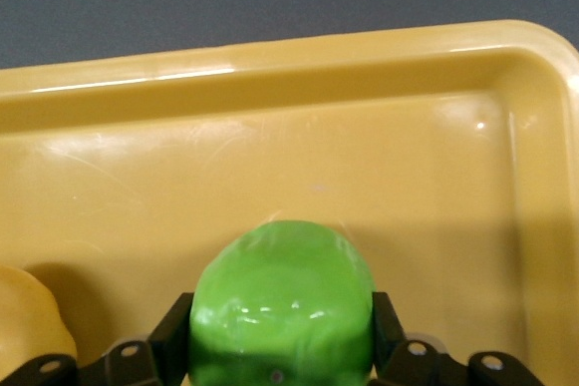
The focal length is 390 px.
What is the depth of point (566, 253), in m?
0.169
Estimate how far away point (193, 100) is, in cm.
18.5
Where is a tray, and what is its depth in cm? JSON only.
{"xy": [443, 146], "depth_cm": 19.3}
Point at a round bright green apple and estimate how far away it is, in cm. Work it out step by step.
Location: (282, 310)
Edge pixels: (190, 318), (371, 318)
Size in the image = 371 − 190 = 181 px
Real size ≈ 6.0 cm
Depth = focal length × real size / size in the image = 390 × 6.0 / 181 = 12.9 cm
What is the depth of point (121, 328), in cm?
19.7
